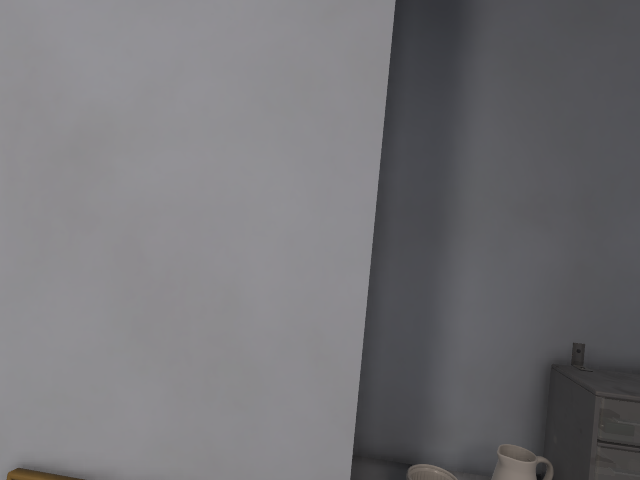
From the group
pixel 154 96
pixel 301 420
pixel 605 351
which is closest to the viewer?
pixel 301 420

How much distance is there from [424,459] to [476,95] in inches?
29.67

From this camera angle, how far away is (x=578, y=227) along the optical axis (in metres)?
0.804

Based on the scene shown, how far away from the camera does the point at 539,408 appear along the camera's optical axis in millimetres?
804

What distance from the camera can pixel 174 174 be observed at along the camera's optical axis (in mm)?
484

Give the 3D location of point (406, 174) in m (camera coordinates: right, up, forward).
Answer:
(0.181, 0.137, 0.847)

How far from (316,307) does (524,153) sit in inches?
23.89

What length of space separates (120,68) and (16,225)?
235 millimetres

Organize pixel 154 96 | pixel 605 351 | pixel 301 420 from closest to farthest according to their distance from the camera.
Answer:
pixel 301 420 → pixel 154 96 → pixel 605 351

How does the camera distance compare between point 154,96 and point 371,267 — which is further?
point 371,267

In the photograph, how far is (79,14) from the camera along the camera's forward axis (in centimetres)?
50.4

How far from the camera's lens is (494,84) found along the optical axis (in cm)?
83.1

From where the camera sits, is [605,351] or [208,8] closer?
[208,8]

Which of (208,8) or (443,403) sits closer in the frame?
(208,8)

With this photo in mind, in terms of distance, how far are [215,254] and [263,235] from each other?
6.2 cm

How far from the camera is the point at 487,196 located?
82.6cm

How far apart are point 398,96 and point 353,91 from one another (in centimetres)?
43.3

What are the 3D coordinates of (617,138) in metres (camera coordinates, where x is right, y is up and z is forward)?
(0.588, 0.201, 0.800)

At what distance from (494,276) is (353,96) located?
0.534 meters

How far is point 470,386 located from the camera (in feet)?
2.691

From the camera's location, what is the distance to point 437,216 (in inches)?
32.95

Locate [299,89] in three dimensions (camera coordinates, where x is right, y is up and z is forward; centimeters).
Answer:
(-2.4, 17.4, 46.9)

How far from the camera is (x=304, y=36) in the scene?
47.0 centimetres
